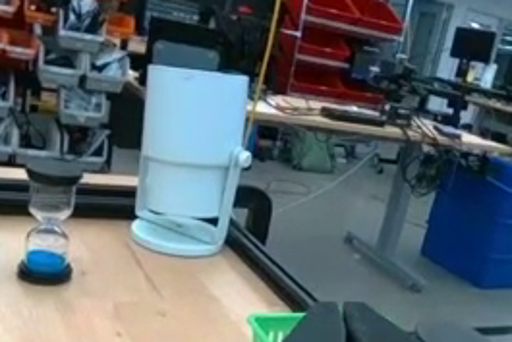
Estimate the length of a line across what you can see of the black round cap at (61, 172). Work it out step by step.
Actual size ≈ 4.3 cm
Endpoints: (28, 172), (82, 172)
Apparent size = 82 - 28 = 54 px
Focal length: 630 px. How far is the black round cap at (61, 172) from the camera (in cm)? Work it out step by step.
Distance from the camera = focal length · actual size / apparent size = 630 · 4.3 / 54 = 50.2 cm
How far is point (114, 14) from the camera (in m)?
2.183
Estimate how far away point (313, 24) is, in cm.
392.7
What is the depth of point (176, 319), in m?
0.522
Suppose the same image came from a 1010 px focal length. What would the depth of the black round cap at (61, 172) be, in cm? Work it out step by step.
Distance from the camera = focal length · actual size / apparent size = 1010 · 4.3 / 54 = 80.4 cm
